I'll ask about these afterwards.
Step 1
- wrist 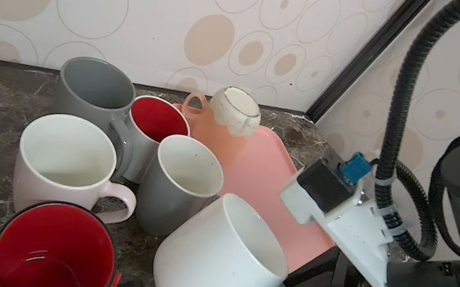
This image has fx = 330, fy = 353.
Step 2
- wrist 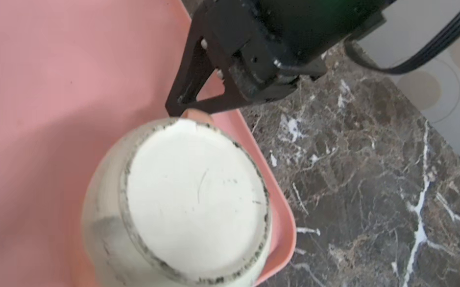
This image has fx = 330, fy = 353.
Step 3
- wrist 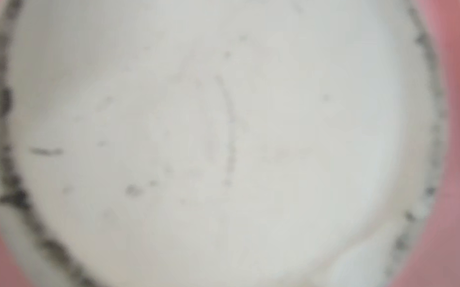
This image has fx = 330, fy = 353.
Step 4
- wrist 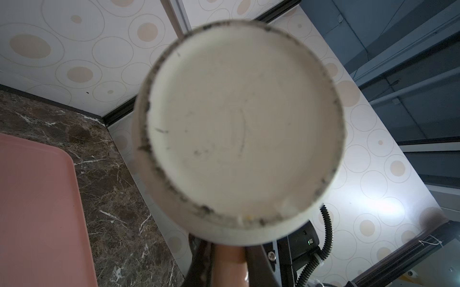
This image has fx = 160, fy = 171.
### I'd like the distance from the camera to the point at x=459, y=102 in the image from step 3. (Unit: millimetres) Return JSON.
{"result_mm": 170}

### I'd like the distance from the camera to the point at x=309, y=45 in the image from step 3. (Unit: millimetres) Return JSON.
{"result_mm": 62}

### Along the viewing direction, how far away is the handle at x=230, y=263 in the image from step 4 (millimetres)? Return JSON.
{"result_mm": 65}

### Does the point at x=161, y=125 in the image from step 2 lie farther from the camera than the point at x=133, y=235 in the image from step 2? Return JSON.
{"result": true}

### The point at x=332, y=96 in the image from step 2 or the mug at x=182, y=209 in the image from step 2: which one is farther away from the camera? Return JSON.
{"result": "point at x=332, y=96 in the image from step 2"}

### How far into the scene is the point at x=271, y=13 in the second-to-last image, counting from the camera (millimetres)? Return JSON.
{"result_mm": 62}

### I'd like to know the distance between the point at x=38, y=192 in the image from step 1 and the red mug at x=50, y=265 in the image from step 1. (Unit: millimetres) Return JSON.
{"result_mm": 83}

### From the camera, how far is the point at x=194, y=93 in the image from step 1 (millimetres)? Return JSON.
{"result_mm": 549}

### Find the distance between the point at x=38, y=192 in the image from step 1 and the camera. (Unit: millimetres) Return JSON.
{"result_mm": 256}

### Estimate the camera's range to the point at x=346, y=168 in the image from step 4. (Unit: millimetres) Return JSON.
{"result_mm": 635}

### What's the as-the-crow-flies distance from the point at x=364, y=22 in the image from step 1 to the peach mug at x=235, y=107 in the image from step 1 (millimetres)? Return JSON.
{"result_mm": 455}

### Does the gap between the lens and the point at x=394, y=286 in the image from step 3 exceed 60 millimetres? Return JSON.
{"result": true}

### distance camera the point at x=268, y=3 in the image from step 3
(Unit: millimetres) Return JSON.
{"result_mm": 62}

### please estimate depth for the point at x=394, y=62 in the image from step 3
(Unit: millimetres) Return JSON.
{"result_mm": 64}

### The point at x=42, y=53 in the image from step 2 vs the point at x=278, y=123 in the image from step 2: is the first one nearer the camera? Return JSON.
{"result": true}

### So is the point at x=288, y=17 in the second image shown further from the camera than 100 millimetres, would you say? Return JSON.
{"result": true}

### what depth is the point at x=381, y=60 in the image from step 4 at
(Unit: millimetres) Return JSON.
{"result_mm": 1998}

